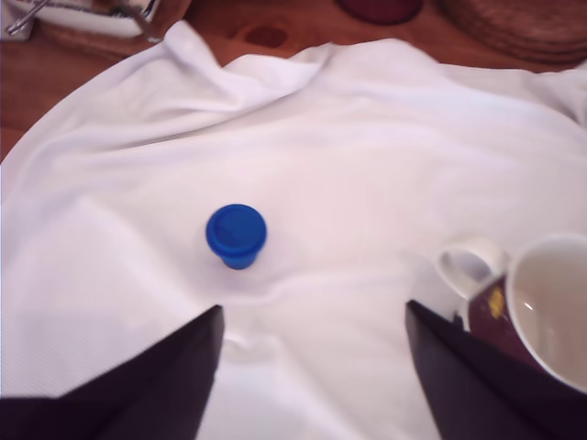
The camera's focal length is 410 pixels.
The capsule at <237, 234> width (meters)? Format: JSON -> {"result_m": 0.040}
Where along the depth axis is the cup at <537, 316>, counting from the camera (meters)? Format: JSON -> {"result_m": 0.280}
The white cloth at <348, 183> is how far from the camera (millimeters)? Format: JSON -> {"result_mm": 333}
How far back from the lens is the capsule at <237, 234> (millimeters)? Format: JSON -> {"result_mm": 268}
